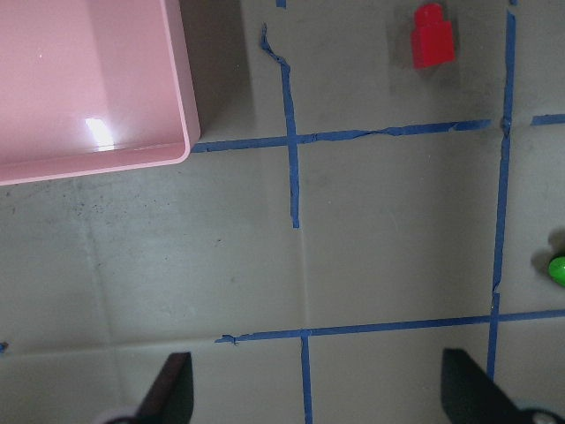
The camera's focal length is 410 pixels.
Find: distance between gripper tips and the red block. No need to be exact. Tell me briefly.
Something like 0.36 meters.
